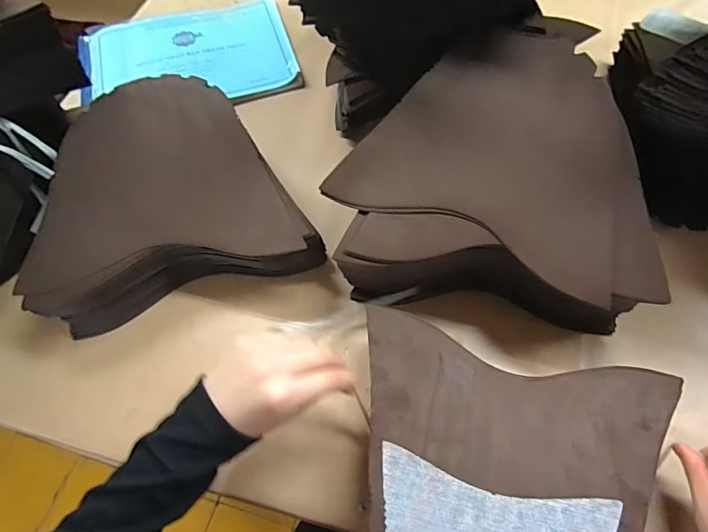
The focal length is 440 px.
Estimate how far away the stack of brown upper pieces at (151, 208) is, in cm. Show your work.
Endpoints: (14, 295), (300, 207)
Real size ≈ 32.1 cm
Apparent size = √((300 − 14)² + (295 − 207)²) = 299 px
Depth = focal length × real size / apparent size = 440 × 32.1 / 299 = 47.2 cm
